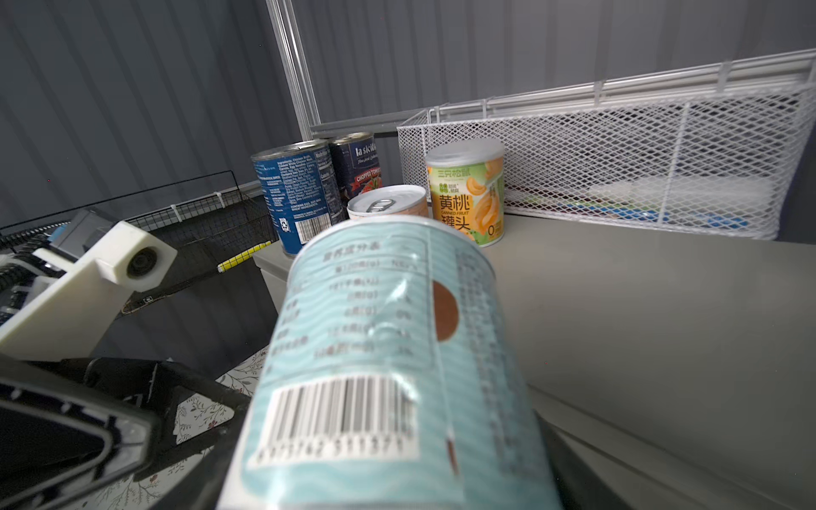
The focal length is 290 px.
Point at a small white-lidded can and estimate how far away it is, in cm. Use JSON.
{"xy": [400, 199], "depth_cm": 26.0}
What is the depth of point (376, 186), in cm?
38.0
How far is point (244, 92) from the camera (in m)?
0.675
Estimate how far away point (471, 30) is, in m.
0.422
